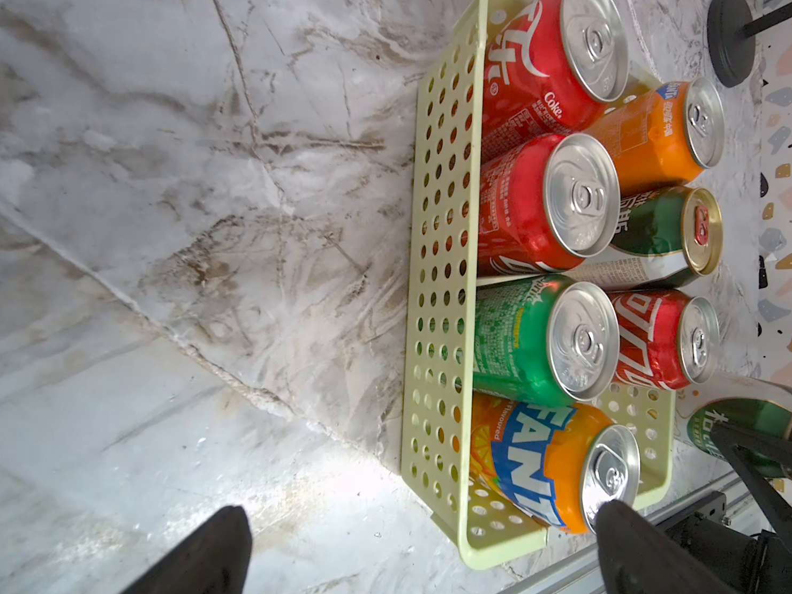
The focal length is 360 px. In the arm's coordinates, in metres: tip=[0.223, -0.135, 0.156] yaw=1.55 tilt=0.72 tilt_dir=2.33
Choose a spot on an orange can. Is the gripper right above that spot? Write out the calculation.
Orange can: at (661, 137)
Where the gripper would land: (294, 410)
Gap right in the picture ~ 0.193 m
Gap up in the picture ~ 0.156 m
Picture right, in the arm's axes = (cos(yaw), sin(yaw)) = (cos(1.55), sin(1.55)) = (0.021, 1.000)
Picture up, in the arm's axes = (-sin(yaw), cos(yaw)) = (-1.000, 0.021)
Move = gap right * picture right + gap up * picture up = 0.193 * (0.021, 1.000) + 0.156 * (-1.000, 0.021) = (-0.152, 0.196) m
New position = tip + move = (0.223, -0.135) + (-0.152, 0.196) = (0.071, 0.061) m
Length of the move = sqrt((-0.152)**2 + 0.196**2) = 0.248 m
Lined up (within 0.02 m)? 0.248 >= 0.02, so no
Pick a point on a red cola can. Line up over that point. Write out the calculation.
Red cola can: at (551, 188)
Where the gripper would land: (294, 410)
Gap right in the picture ~ 0.088 m
Gap up in the picture ~ 0.106 m
Picture right, in the arm's axes = (cos(yaw), sin(yaw)) = (cos(1.55), sin(1.55)) = (0.021, 1.000)
Picture up, in the arm's axes = (-sin(yaw), cos(yaw)) = (-1.000, 0.021)
Move = gap right * picture right + gap up * picture up = 0.088 * (0.021, 1.000) + 0.106 * (-1.000, 0.021) = (-0.104, 0.090) m
New position = tip + move = (0.223, -0.135) + (-0.104, 0.090) = (0.119, -0.045) m
Length of the move = sqrt((-0.104)**2 + 0.090**2) = 0.138 m
Lined up before moving (within 0.02 m)? 0.138 >= 0.02, so no
